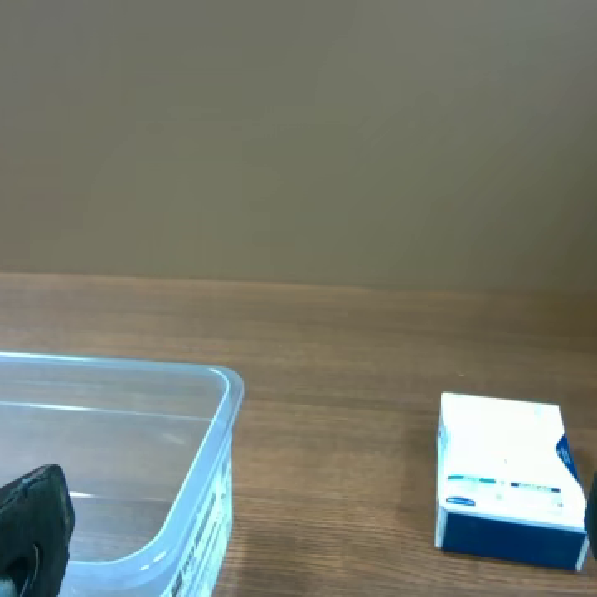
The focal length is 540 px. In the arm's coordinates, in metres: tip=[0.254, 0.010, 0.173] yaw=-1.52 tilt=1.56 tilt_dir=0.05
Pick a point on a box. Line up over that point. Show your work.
Box: pixel (508, 483)
Where the gripper would land: below the image
Offset right in the image ~ 0.094 m
Offset up in the image ~ 0.154 m
Image right, in the arm's axes = (cos(yaw), sin(yaw)) = (cos(-1.52), sin(-1.52)) = (0.051, -0.999)
Image up, in the arm's axes = (-sin(yaw), cos(yaw)) = (0.999, 0.051)
Move = offset right * image right + offset up * image up = 0.094 * (0.051, -0.999) + 0.154 * (0.999, 0.051) = (0.159, -0.086) m
Goal = tip + move = (0.254, 0.010) + (0.159, -0.086) = (0.413, -0.076) m
Distance to move = sqrt(0.159**2 + (-0.086)**2) = 0.181 m
Lined up to begin with (within 0.02 m)? 0.181 >= 0.02, so no
